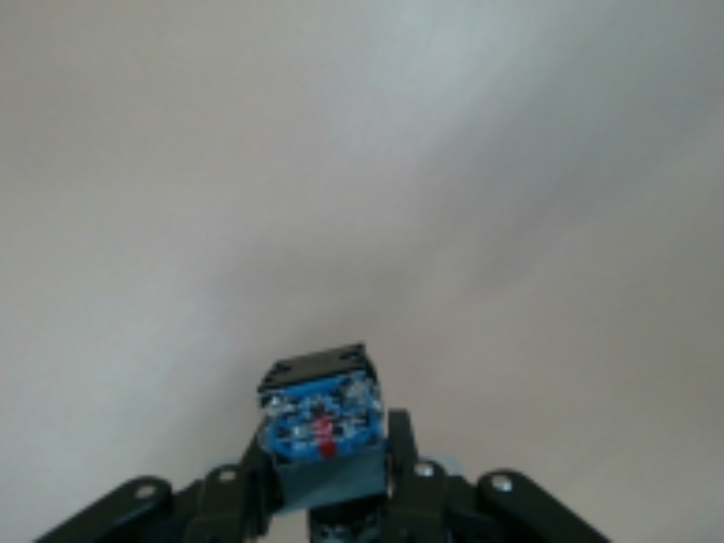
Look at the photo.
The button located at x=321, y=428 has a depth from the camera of 13 centimetres.
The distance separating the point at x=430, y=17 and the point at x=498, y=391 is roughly 26 centimetres.
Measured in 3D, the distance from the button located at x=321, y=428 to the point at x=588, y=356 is 25 centimetres.
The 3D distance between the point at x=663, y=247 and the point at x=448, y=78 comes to 19 centimetres.
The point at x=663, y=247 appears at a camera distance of 30 centimetres.
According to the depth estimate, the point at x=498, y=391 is 32 centimetres from the camera.
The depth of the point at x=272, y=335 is 31 centimetres.
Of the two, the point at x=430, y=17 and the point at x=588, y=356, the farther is the point at x=588, y=356.
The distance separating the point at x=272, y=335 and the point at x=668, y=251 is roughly 28 centimetres.
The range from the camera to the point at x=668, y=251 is 30 centimetres.
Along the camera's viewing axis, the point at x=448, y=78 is 28 centimetres out.
